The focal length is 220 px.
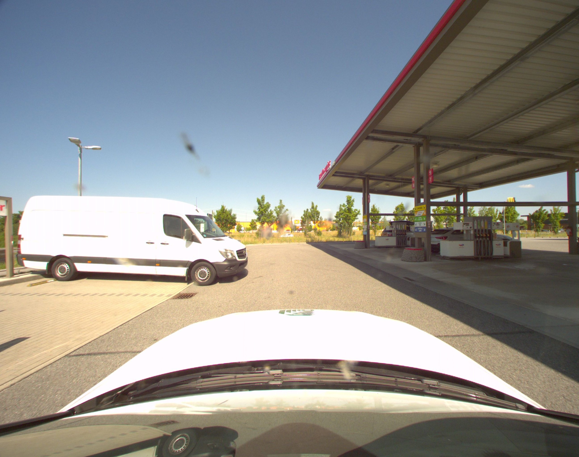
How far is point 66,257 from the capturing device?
679 centimetres

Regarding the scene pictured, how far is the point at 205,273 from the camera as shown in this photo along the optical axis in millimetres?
6296

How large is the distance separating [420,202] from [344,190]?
1240 centimetres

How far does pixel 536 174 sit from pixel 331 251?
44.7ft

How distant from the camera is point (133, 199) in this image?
6621 millimetres

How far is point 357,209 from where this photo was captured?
31934mm

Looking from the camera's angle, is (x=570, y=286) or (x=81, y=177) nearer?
(x=570, y=286)

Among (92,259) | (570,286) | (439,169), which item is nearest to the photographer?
(570,286)

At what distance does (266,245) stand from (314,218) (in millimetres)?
11006

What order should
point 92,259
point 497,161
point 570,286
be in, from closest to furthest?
point 570,286
point 92,259
point 497,161

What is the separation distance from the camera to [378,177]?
1703 centimetres

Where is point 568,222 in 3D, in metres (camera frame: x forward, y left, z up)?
(11.06, -14.02, 0.24)

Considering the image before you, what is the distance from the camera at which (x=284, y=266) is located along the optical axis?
9.10 metres

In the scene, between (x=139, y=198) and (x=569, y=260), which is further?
(x=569, y=260)

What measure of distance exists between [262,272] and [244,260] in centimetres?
133

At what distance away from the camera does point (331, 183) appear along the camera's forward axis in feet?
71.7

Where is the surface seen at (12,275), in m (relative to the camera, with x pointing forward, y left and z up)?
(6.44, 8.34, -1.41)

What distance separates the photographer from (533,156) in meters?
10.9

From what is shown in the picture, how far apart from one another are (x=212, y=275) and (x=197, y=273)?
18.1 inches

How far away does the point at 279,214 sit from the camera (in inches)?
1319

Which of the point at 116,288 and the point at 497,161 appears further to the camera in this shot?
the point at 497,161

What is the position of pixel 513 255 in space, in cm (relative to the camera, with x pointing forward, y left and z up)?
(1018, -1033, -130)

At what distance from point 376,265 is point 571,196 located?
11158 millimetres
